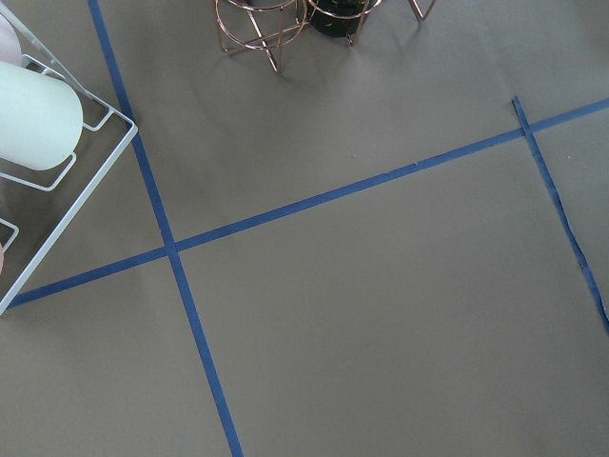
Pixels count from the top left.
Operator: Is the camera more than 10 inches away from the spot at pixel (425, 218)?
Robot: yes
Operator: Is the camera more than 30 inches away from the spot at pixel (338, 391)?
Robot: no
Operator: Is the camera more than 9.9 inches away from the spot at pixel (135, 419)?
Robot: yes
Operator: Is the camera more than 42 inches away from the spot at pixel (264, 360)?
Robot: no
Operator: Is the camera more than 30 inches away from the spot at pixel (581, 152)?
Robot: no
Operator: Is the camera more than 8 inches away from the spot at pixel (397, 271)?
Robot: yes
